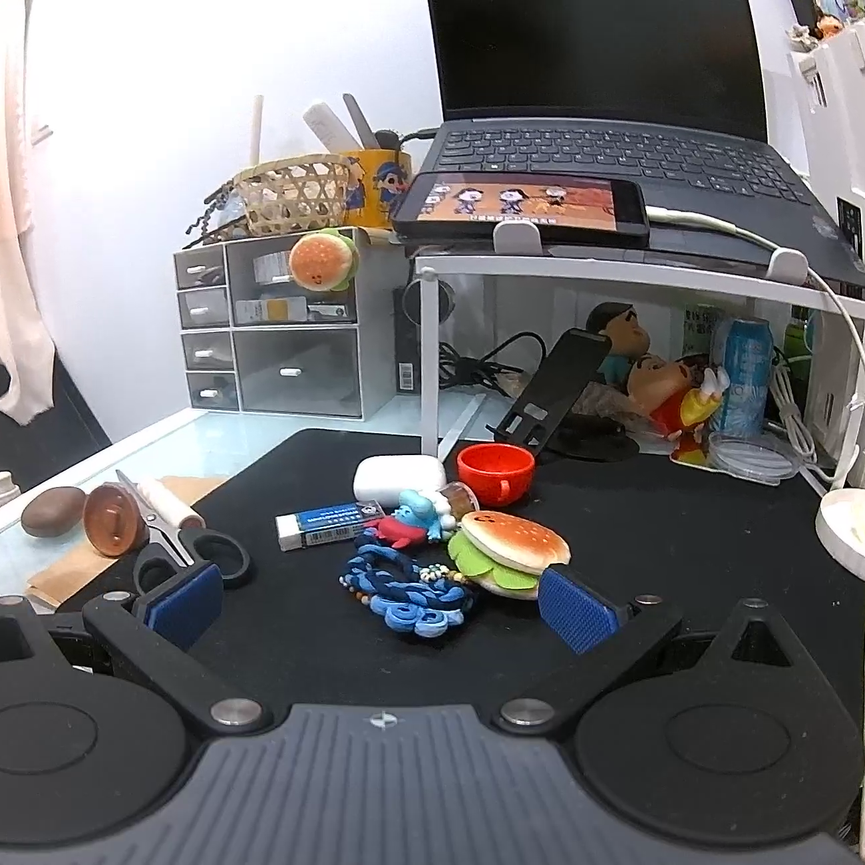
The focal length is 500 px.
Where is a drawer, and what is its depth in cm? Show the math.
Pixel: (303, 370)
Edges: (296, 329), (296, 412)
Apparent span = 412 - 329 = 83 px
Physical span ~ 8.6 cm
Distance from the camera = focal length * physical span / apparent span = 500 * 8.6 / 83 = 51.8 cm
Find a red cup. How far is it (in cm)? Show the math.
Pixel: (499, 472)
Edges: (458, 474), (532, 474)
Apparent span = 532 - 458 = 74 px
Physical span ~ 4.5 cm
Distance from the camera = focal length * physical span / apparent span = 500 * 4.5 / 74 = 30.4 cm
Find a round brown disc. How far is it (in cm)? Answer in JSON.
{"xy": [115, 527], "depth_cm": 26.6}
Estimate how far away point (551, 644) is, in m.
0.188
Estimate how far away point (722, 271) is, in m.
0.239
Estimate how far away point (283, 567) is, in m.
0.253
